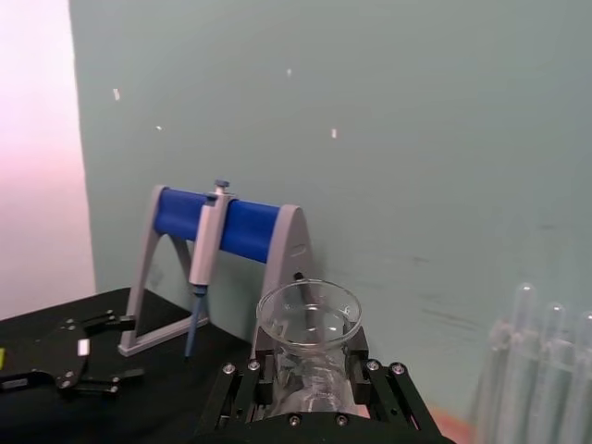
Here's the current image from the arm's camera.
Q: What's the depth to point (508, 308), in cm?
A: 36.3 cm
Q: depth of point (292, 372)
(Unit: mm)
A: 144 mm
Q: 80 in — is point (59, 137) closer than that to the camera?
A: yep
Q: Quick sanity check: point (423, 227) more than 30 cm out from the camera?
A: yep
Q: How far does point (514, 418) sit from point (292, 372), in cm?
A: 34.8 cm
